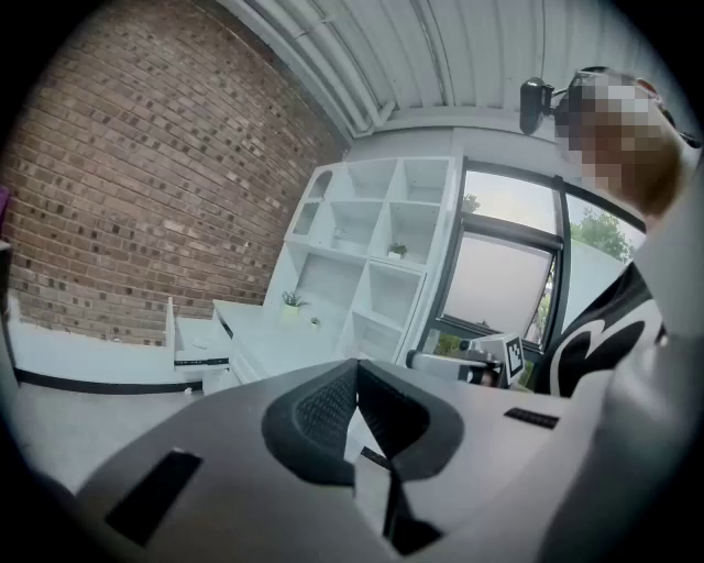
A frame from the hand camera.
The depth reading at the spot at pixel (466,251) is 0.89 m.
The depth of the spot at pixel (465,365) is 0.20 m.
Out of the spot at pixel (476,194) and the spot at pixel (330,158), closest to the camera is the spot at pixel (476,194).
